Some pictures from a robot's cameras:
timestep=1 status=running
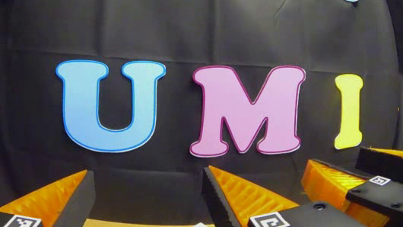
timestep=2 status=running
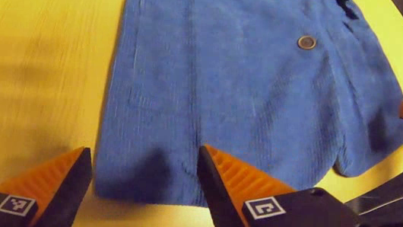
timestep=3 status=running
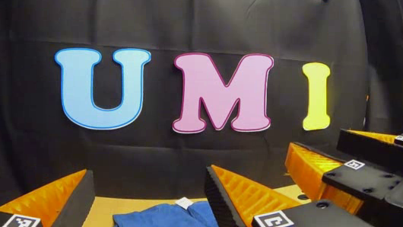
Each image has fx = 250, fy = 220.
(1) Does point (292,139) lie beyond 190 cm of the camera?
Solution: No
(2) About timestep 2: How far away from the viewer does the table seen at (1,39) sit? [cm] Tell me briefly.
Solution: It's about 16.3 cm away.
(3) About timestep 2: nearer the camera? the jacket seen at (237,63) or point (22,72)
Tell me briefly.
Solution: Point (22,72), by the look of it.
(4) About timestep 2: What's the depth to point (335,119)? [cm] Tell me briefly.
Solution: The camera is 21.0 cm from point (335,119).
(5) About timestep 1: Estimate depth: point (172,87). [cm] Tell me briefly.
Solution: Its depth is about 73.3 cm.
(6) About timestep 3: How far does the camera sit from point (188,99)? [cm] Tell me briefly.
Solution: Estimated at 86.8 cm.
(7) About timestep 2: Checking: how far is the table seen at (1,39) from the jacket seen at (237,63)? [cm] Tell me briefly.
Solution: Estimated: 23.1 cm.
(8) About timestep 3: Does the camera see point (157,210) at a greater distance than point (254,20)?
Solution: No
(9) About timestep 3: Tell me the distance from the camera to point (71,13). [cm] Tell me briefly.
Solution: The camera is 70.3 cm from point (71,13).
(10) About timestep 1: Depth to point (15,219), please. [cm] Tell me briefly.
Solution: Roughly 6.3 cm.
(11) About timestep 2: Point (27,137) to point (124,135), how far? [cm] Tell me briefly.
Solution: roughly 7.6 cm
